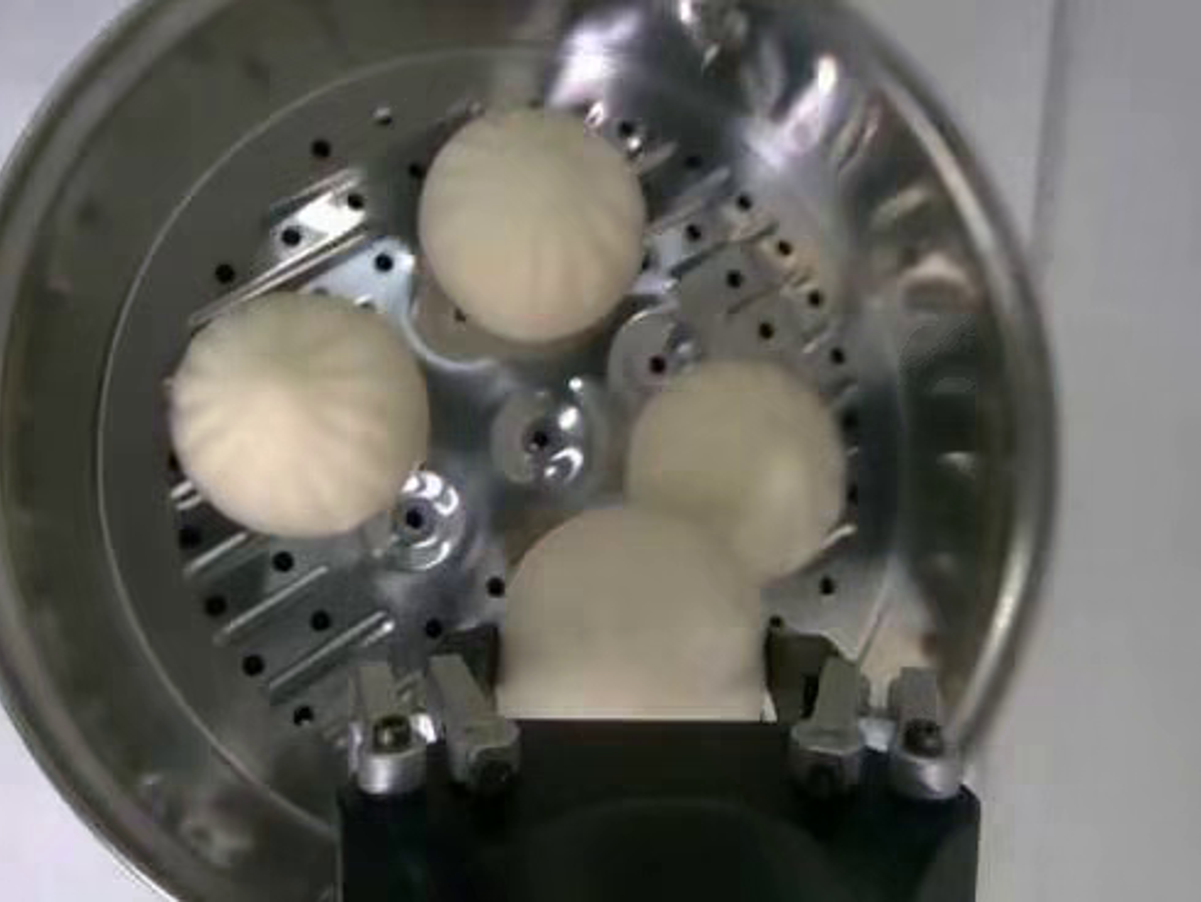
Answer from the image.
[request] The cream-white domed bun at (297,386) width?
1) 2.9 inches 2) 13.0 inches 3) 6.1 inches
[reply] 1)
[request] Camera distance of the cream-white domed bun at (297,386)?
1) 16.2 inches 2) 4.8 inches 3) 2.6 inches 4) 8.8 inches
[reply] 4)
